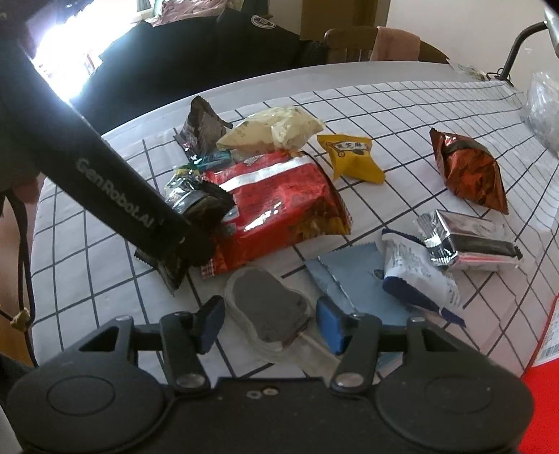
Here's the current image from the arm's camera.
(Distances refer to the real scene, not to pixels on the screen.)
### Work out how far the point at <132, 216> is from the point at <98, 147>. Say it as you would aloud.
three centimetres

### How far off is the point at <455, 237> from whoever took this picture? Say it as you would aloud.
seventeen centimetres

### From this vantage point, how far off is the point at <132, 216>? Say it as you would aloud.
eight centimetres

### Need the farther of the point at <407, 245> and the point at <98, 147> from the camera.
the point at <407, 245>

